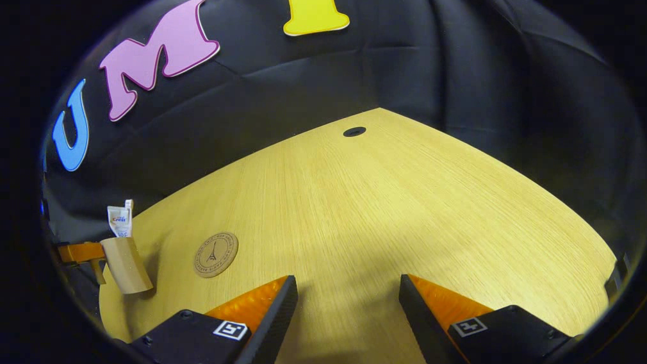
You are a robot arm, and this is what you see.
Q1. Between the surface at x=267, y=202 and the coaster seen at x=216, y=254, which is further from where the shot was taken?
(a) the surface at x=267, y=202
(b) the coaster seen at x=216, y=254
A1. a

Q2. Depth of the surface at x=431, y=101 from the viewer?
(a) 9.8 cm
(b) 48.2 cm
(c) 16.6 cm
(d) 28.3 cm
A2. b

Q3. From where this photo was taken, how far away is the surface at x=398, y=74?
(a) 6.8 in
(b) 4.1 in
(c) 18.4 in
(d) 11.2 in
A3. c

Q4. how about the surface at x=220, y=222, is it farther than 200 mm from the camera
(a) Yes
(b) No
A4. a

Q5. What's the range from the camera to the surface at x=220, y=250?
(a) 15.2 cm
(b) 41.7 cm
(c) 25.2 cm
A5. c

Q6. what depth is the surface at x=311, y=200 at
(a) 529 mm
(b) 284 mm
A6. b

